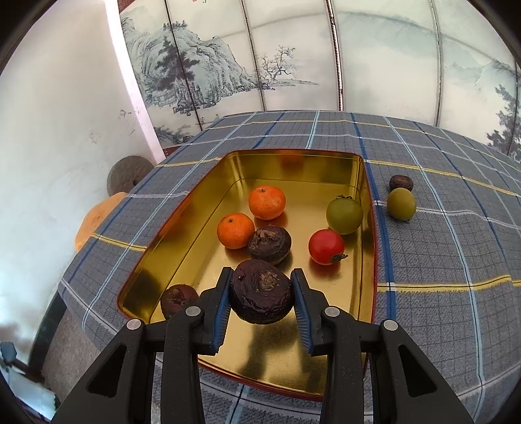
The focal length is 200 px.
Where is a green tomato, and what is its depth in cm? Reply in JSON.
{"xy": [344, 211], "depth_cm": 17.3}
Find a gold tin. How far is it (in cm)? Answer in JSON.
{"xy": [156, 248], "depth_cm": 16.3}
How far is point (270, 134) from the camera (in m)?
0.425
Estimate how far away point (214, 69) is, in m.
0.938
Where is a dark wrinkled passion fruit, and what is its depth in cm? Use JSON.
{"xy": [260, 290], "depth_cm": 9.8}
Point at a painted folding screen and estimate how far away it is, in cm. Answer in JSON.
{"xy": [293, 55], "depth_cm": 71.0}
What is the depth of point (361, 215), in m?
0.174
